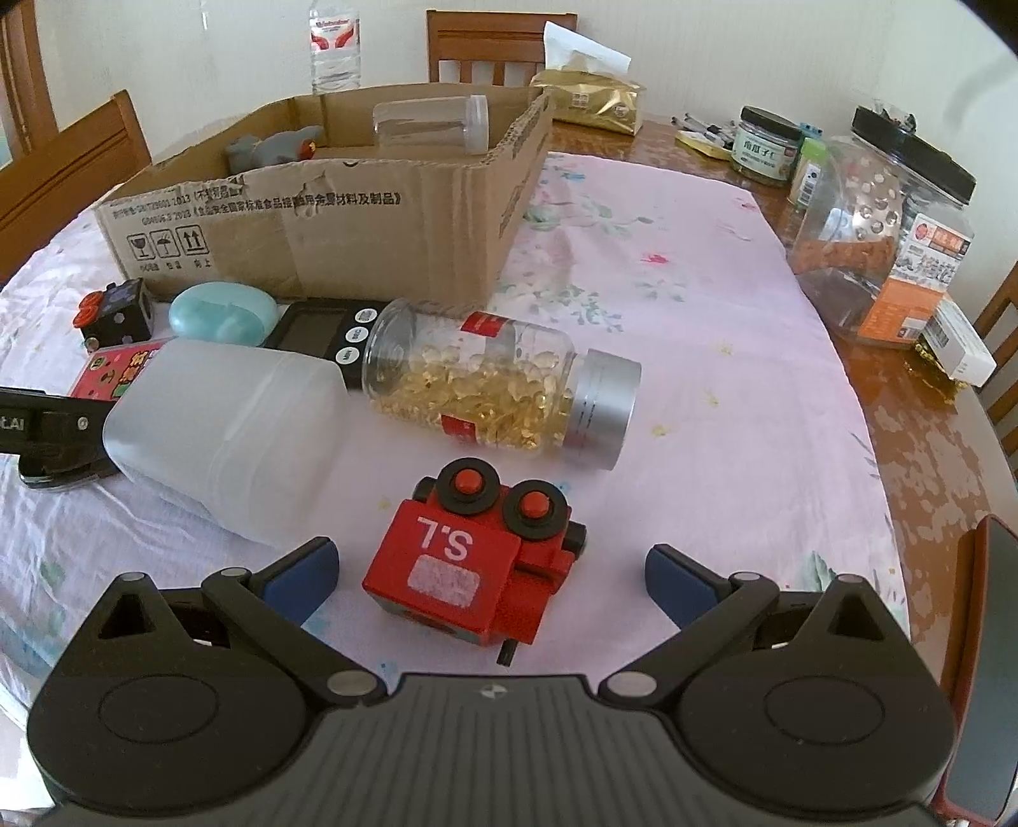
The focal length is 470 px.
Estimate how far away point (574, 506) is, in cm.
16.4
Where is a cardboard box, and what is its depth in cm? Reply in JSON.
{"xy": [355, 222], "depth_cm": 18.6}
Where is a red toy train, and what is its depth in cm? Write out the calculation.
Pixel: (471, 558)
Edges: (397, 512), (557, 590)
Size in the image = sqrt((557 - 397)^2 + (590 - 512)^2) = 178 px
Actual size ≈ 5.0 cm
Depth = focal length * actual size / size in the image = 470 * 5.0 / 178 = 13.2 cm
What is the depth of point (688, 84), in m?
0.96
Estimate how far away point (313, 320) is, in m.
0.21
